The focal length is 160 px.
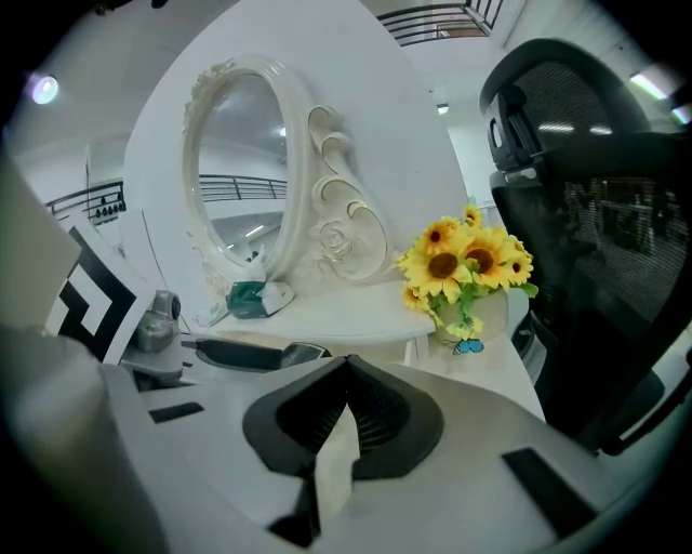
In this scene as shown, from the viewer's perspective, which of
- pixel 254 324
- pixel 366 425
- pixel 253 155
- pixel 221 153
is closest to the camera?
pixel 366 425

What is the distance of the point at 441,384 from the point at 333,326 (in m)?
0.161

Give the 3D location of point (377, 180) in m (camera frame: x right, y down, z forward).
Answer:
(0.053, -0.168, 0.259)

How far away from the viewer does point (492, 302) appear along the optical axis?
173 millimetres

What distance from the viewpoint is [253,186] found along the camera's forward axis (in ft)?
13.313

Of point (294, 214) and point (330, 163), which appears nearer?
point (330, 163)

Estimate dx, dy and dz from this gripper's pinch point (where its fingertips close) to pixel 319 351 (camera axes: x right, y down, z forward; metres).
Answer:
(-0.019, 0.016, 0.036)

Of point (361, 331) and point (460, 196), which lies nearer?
point (361, 331)

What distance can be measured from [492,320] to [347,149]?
0.347 meters

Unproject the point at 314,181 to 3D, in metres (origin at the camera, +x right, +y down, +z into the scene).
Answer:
(-0.056, -0.162, 0.253)

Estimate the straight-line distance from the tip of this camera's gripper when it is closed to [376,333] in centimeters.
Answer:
7.5

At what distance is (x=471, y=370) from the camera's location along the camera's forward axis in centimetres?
16.2

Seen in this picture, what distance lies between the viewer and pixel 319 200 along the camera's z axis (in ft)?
0.865

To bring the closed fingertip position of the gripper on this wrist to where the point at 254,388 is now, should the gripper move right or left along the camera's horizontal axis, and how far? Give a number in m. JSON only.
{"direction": "left", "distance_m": 0.036}

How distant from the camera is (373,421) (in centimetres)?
7.4

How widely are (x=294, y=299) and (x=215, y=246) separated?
0.354 metres

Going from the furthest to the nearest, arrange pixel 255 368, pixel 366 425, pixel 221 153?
pixel 221 153 → pixel 255 368 → pixel 366 425

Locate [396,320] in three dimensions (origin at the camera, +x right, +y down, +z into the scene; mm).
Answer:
(55, 50, 178)

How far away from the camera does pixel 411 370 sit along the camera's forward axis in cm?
8.3

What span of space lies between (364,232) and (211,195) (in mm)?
4981

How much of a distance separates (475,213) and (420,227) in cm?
9.7

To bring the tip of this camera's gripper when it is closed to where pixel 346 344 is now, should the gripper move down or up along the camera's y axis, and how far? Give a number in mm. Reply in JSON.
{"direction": "down", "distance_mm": 27}

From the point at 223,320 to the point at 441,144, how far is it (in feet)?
2.111

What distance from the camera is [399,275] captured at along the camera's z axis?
272 mm

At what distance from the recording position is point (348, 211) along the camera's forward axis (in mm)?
260

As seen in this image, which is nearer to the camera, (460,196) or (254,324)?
(460,196)

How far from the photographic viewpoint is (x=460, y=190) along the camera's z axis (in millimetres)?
224
